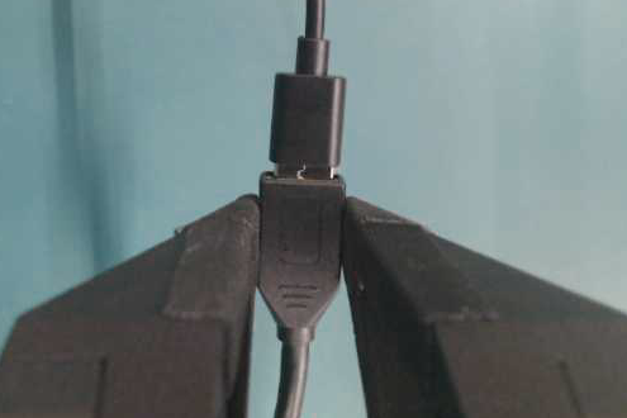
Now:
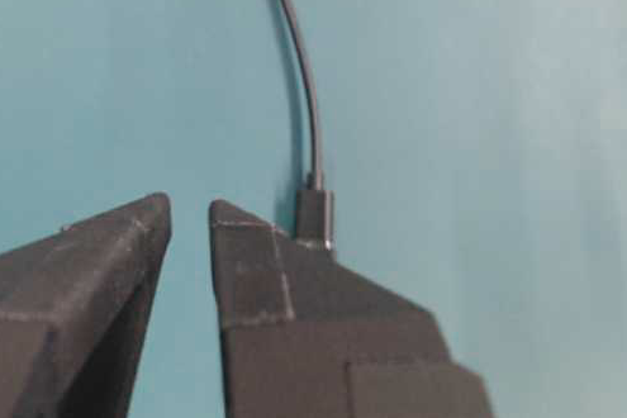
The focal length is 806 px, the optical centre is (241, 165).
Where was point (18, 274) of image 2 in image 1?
on the gripper
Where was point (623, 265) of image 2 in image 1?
out of view
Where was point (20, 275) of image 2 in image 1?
on the gripper
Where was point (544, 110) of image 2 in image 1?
out of view
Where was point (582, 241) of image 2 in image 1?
out of view
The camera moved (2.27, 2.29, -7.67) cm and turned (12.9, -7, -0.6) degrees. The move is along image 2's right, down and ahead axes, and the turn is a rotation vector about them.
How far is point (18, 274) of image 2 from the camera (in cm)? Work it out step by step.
Same point in image 1: it moves with the camera, so can't triangulate
Depth by eye ≈ 9.4 cm
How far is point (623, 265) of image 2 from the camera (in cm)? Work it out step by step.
Same point in image 1: out of view, so can't triangulate
Depth by eye ≈ 29.6 cm
